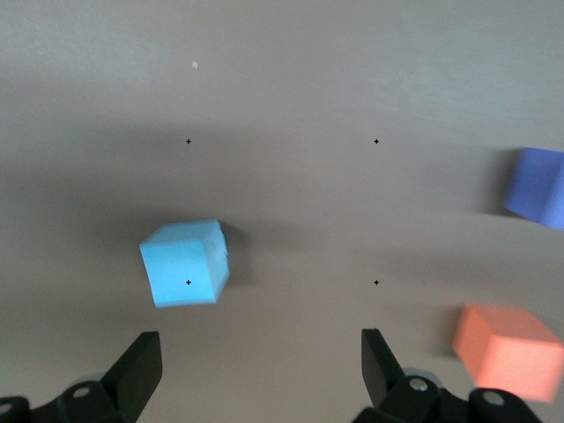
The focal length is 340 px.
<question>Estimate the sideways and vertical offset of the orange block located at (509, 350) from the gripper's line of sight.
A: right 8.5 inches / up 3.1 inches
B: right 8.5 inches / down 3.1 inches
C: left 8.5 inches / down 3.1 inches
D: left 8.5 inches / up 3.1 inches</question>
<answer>B: right 8.5 inches / down 3.1 inches</answer>
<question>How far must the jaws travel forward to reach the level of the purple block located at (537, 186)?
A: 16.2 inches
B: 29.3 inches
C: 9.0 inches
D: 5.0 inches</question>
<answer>D: 5.0 inches</answer>
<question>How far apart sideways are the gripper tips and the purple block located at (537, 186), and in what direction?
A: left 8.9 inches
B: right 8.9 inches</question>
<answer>B: right 8.9 inches</answer>
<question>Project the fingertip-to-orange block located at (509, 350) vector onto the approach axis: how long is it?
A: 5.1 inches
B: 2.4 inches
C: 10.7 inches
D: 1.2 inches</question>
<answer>A: 5.1 inches</answer>
